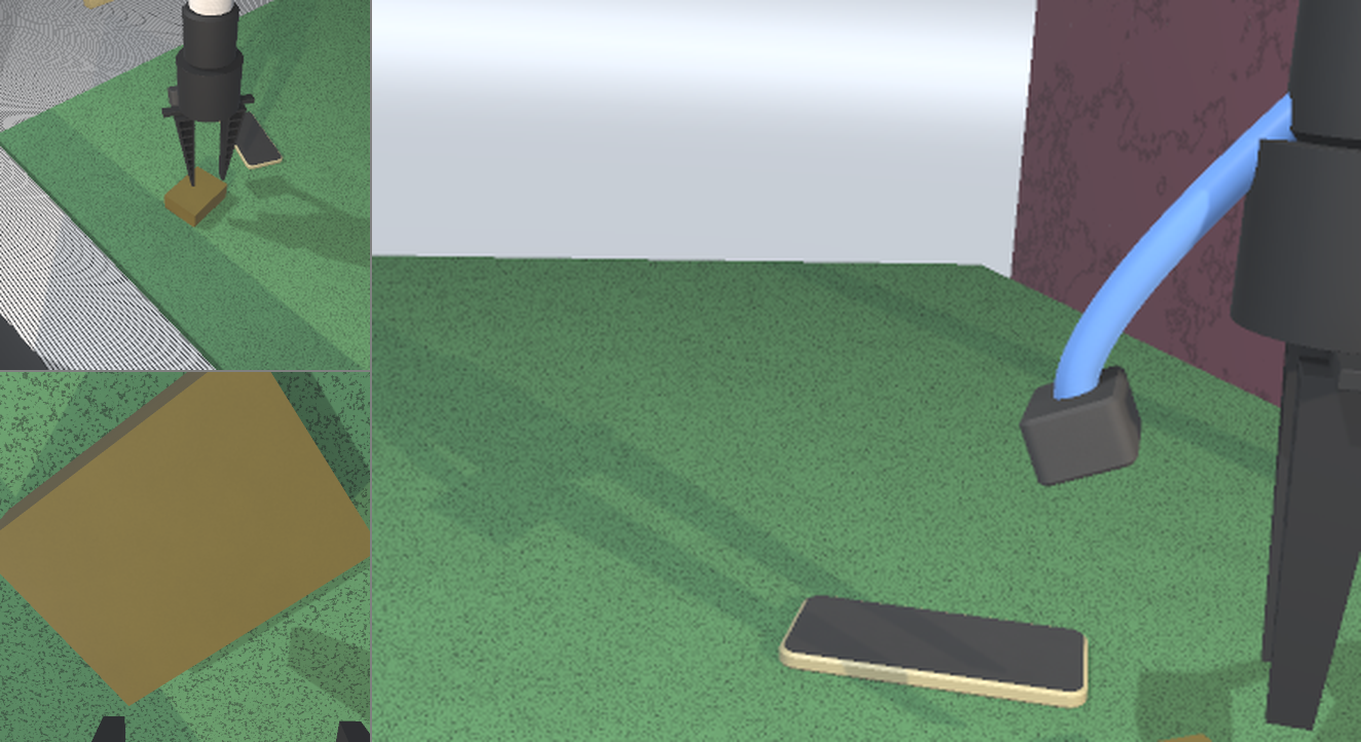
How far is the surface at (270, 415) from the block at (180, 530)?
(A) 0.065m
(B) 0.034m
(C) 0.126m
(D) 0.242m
(B)
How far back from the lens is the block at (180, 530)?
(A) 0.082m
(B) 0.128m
(B)
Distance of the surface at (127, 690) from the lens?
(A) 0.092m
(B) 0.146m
(B)
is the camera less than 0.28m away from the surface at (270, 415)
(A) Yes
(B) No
(A)
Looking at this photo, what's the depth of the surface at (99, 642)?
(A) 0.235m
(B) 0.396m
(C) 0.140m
(C)
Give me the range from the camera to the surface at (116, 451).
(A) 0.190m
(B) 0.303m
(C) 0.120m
(C)
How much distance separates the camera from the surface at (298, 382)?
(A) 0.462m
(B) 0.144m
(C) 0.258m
(B)
